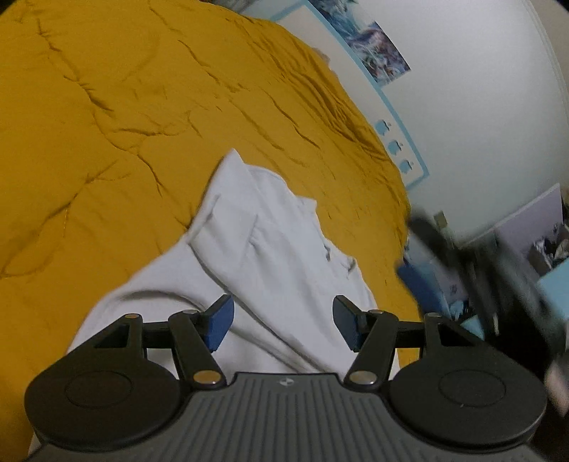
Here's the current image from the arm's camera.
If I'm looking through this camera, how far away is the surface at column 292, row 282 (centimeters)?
31.4 cm from the camera.
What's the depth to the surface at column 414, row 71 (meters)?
About 1.472 m from the camera.
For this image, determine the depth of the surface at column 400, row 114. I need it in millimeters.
Its depth is about 1669 mm.
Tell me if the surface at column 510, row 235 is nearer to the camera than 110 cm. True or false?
false
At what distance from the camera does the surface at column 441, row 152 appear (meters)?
It's roughly 1.752 m from the lens.
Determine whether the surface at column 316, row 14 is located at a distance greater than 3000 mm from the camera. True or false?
false
